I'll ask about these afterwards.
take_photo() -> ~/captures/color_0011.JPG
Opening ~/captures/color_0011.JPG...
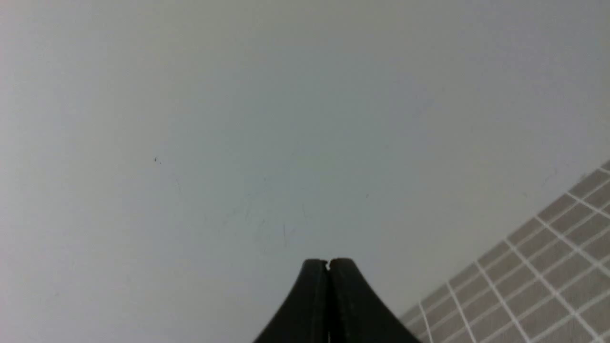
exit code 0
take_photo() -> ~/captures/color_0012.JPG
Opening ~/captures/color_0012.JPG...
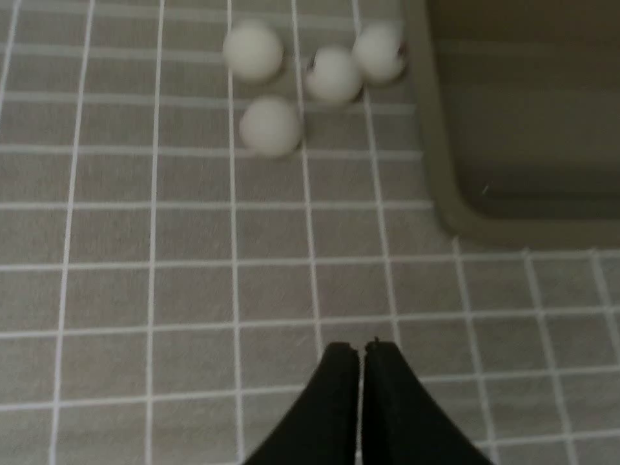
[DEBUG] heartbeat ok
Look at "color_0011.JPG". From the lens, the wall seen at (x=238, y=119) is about 51 cm away.
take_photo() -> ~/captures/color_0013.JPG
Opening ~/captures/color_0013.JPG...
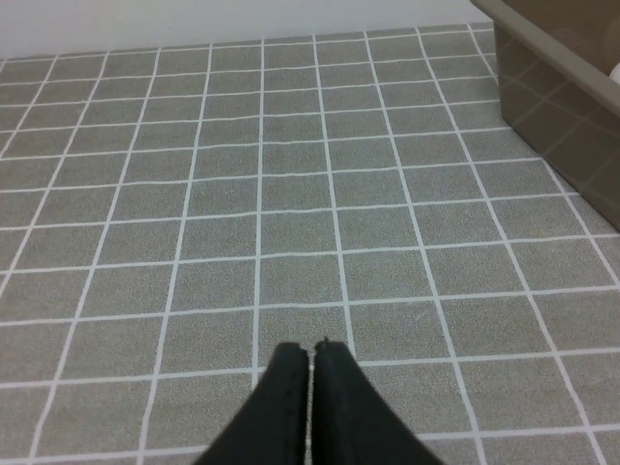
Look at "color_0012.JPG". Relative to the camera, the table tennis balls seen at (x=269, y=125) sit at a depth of 39 cm.
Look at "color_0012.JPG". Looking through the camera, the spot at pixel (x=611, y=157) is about 44 cm away.
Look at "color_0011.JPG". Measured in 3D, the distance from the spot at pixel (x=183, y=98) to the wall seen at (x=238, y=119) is 7 cm.
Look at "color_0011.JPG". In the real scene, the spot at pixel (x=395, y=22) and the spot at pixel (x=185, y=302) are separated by 45 cm, point to point.
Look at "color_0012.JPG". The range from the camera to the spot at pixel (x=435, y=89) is 34 cm.
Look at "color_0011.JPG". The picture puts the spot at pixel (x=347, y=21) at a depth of 48 cm.
